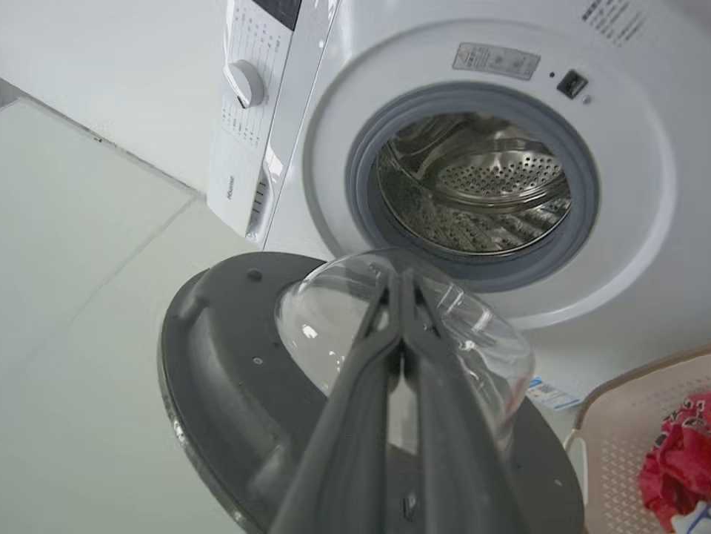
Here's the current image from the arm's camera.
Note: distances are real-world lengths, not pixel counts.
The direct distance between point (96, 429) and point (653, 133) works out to 52.2 in.
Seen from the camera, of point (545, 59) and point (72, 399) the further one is point (72, 399).
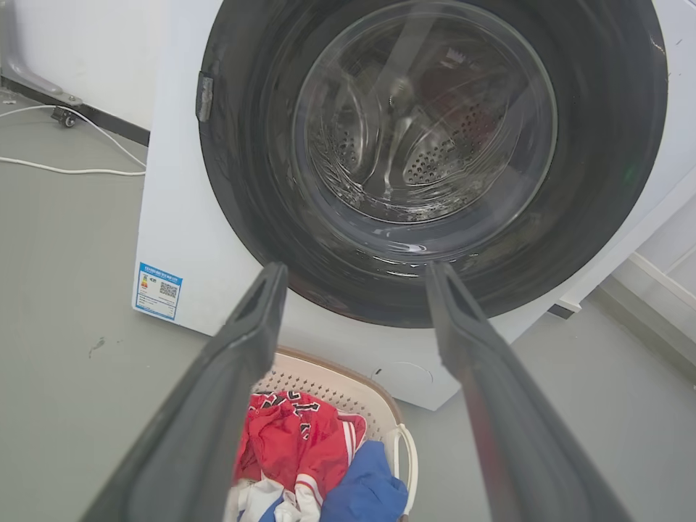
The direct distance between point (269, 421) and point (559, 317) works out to 48.2 in.
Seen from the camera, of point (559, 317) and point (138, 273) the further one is point (559, 317).
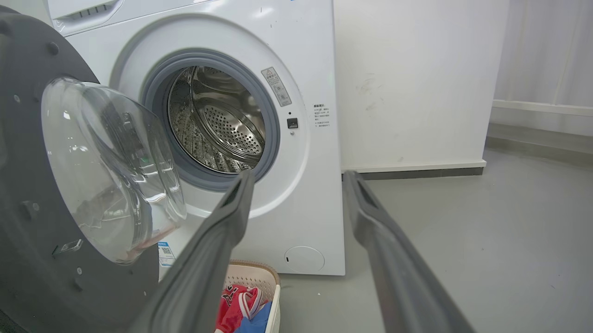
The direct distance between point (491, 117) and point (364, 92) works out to 38.1 in.
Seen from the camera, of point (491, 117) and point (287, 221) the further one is point (491, 117).
